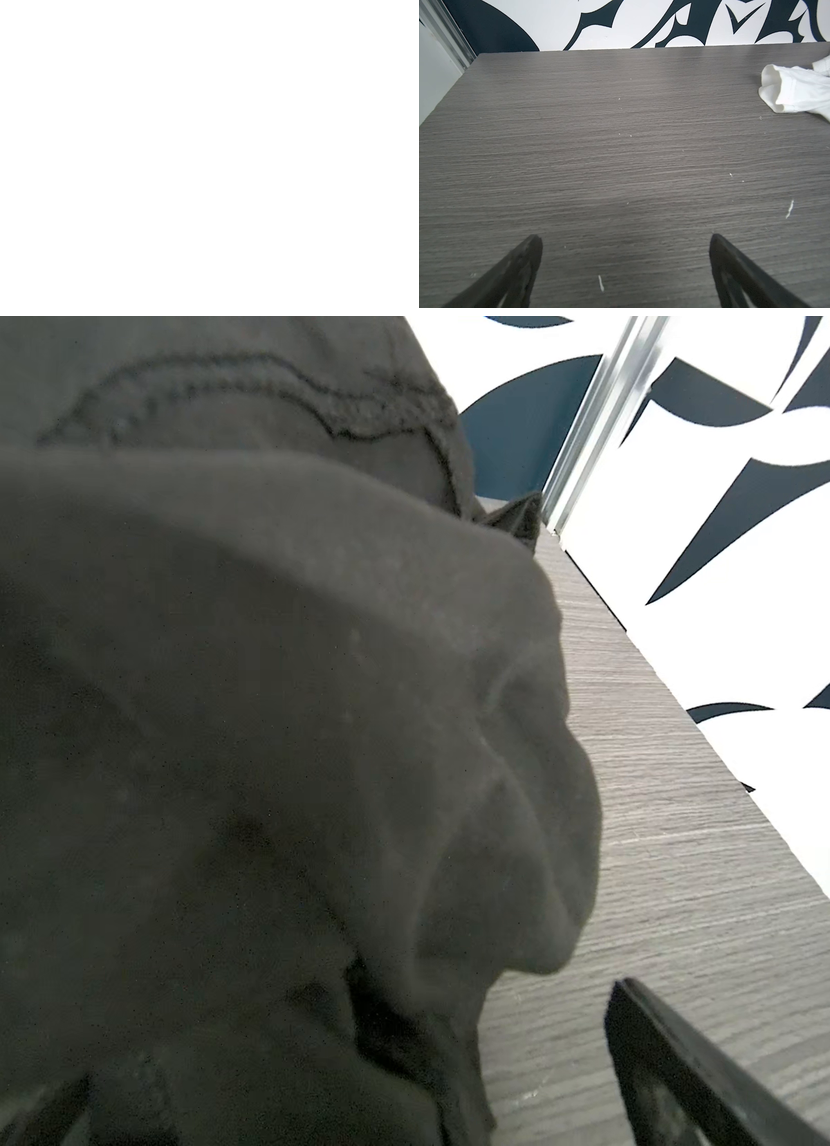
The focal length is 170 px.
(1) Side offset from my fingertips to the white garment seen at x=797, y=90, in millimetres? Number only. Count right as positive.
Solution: +251
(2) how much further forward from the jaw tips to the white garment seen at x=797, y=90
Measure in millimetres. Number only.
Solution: 186
